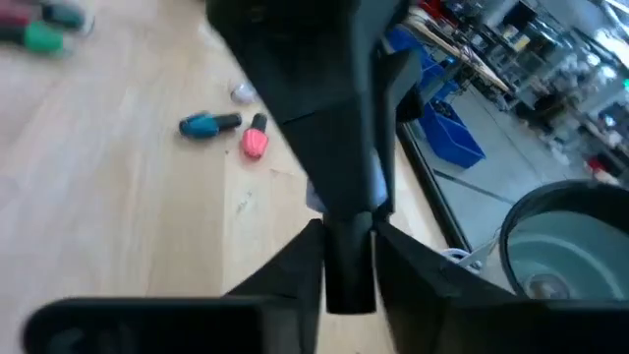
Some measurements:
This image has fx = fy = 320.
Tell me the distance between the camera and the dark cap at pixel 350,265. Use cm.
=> 9.6 centimetres
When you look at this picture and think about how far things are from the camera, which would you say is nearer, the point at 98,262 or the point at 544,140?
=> The point at 98,262
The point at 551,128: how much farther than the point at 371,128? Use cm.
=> 447.7 centimetres
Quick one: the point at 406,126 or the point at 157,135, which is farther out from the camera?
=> The point at 406,126
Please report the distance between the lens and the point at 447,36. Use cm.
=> 236.6 centimetres
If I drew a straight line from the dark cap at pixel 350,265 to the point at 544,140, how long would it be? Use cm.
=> 571.9 centimetres
